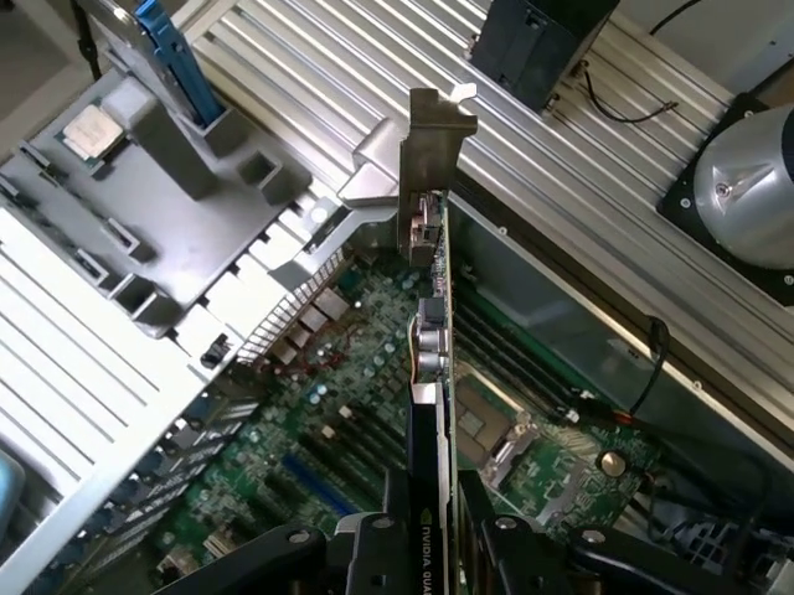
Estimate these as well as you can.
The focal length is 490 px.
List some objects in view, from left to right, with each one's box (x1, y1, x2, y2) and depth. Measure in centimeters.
white computer chip: [62, 104, 124, 160], 43.9 cm
blue plastic tool: [135, 0, 223, 126], 33.5 cm
green computer motherboard: [155, 255, 658, 565], 39.8 cm
black box: [470, 0, 619, 112], 41.5 cm
silver metal dome: [695, 105, 794, 269], 41.9 cm

